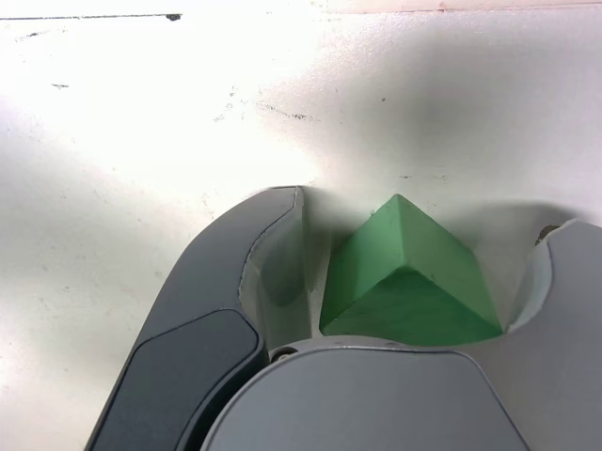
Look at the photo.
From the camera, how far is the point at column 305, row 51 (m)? 0.110
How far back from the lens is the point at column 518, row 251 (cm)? 13.3
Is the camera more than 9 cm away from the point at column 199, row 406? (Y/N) N.
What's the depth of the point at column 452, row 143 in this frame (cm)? 11.7
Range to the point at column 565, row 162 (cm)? 11.4
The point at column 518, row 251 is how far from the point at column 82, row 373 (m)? 0.261
